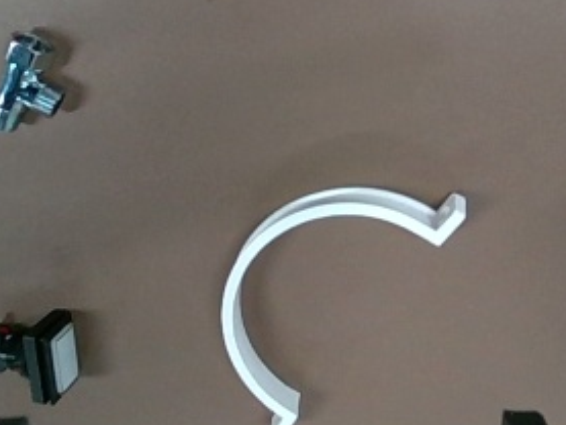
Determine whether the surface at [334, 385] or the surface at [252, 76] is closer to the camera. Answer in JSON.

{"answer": "surface at [252, 76]"}

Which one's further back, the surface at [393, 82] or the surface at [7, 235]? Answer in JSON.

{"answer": "surface at [7, 235]"}

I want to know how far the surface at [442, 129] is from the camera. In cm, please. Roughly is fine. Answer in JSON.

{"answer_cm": 45}

